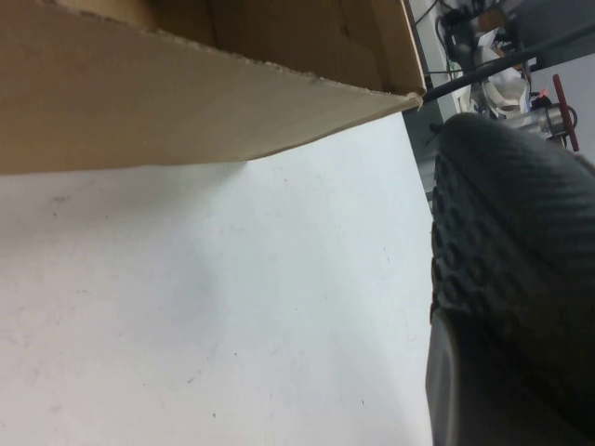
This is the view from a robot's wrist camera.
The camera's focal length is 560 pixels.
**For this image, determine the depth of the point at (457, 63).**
Close to 125.0 cm.

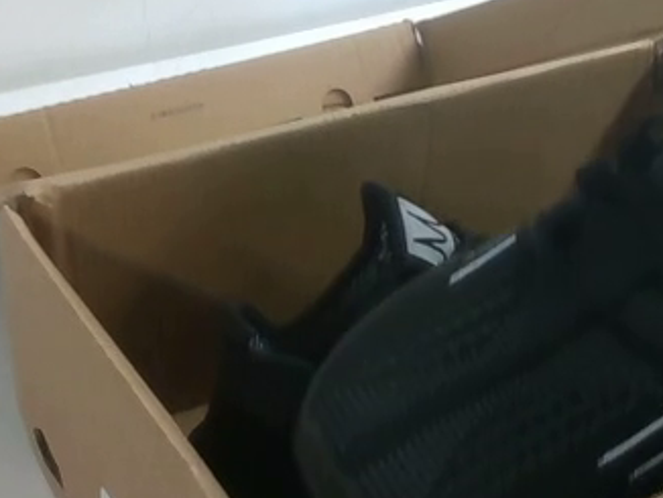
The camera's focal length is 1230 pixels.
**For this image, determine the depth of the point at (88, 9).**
Close to 75.5 cm.

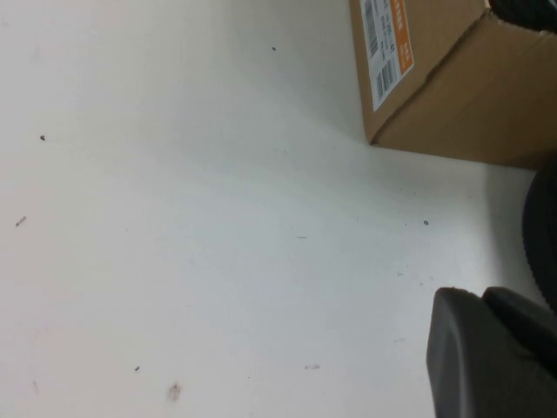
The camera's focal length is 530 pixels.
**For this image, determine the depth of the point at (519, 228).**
Close to 37.8 cm.

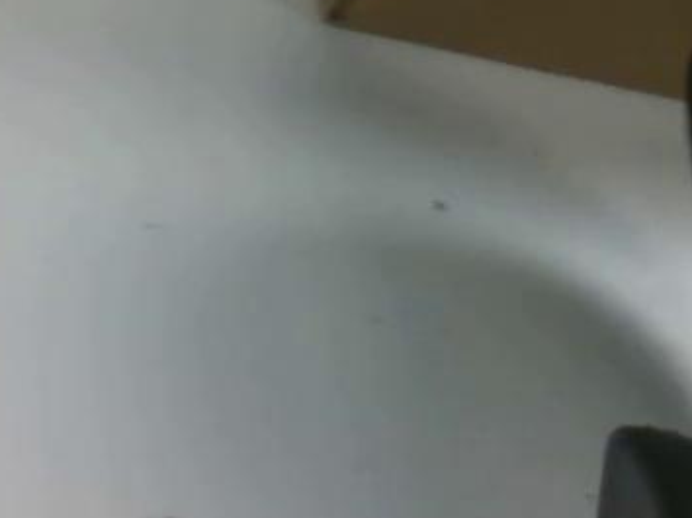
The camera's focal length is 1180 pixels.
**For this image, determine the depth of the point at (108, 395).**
Close to 28.3 cm.

